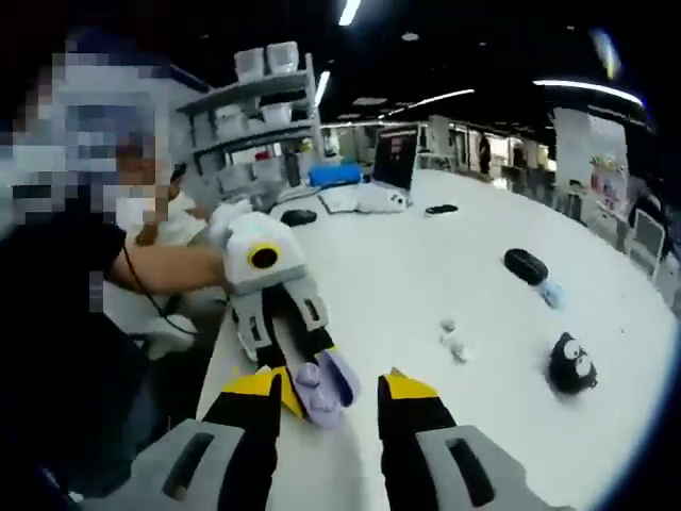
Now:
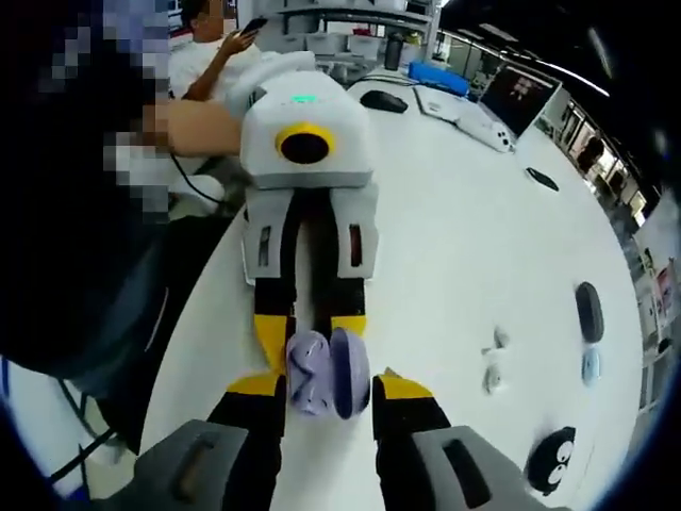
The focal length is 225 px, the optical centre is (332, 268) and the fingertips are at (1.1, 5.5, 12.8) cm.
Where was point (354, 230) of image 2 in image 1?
[308, 301]
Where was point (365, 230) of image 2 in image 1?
[314, 300]
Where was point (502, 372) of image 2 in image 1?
[464, 344]
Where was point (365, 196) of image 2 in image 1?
[307, 281]
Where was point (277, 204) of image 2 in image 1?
[254, 301]
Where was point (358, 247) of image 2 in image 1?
[313, 310]
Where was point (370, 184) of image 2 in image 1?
[308, 273]
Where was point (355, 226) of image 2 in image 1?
[307, 299]
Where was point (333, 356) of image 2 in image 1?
[326, 370]
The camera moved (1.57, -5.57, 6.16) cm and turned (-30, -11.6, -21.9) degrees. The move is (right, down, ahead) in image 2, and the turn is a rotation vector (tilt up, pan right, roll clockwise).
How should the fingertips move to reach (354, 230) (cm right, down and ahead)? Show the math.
Same point in image 1: (308, 301)
Lens distortion: small
Without the rotation = (308, 301) rotated by (30, 11.6, 21.9) degrees = (366, 178)
Parallax in y = 178 − 230 = -52 px
Pixels from centre = 178 − 268 = -90 px
Depth = (focal length × move down − pixels from centre × move ahead) / parallax = (225 × (-5.57) − (-90) × 6.16) / (-52) = (-1253.25 − (-554.4)) / (-52) = -698.85 / (-52) = 13.4 cm
Right of the camera = (x − centre x) × depth / focal length = (354 − 332) × 13.4 / 225 = 1.3 cm
Down from the camera = (y − centre y) × depth / focal length = (230 − 268) × 13.4 / 225 = -2.3 cm
From the fingertips = (right, down, depth) − fingertips = (1.3, -2.3, 13.4) − (1.1, 5.5, 12.8) = (0.2, -7.8, 0.6) cm
Between the fingers? no
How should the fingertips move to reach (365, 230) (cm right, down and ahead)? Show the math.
Same point in image 1: (314, 300)
Lens distortion: small
Without the rotation = (314, 300) rotated by (30, 11.6, 21.9) degrees = (373, 179)
Parallax in y = 179 − 230 = -51 px
Pixels from centre = 179 − 268 = -89 px
Depth = (focal length × move down − pixels from centre × move ahead) / parallax = (225 × (-5.57) − (-89) × 6.16) / (-51) = (-1253.25 − (-548.24)) / (-51) = -705.01 / (-51) = 13.8 cm
Right of the camera = (x − centre x) × depth / focal length = (365 − 332) × 13.8 / 225 = 2.0 cm
Down from the camera = (y − centre y) × depth / focal length = (230 − 268) × 13.8 / 225 = -2.3 cm
From the fingertips = (right, down, depth) − fingertips = (2.0, -2.3, 13.8) − (1.1, 5.5, 12.8) = (0.9, -7.8, 1.0) cm
Between the fingers? no
